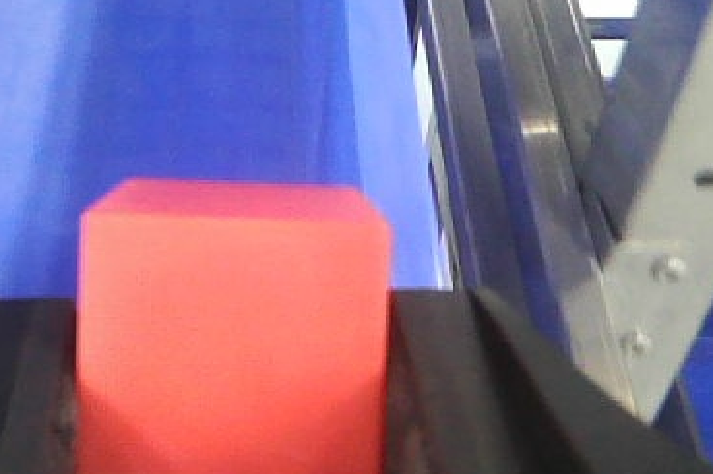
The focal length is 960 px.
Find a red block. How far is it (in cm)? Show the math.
Location: (235, 296)
Opposite edges: (79, 344), (384, 356)
Size in the image = sqrt((384 - 79)^2 + (356 - 344)^2) = 305 px
Physical size: about 3.2 cm
Depth = focal length * physical size / size in the image = 960 * 3.2 / 305 = 10.1 cm
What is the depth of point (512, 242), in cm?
44.4
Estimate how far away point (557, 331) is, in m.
0.387
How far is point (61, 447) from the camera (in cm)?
9.3
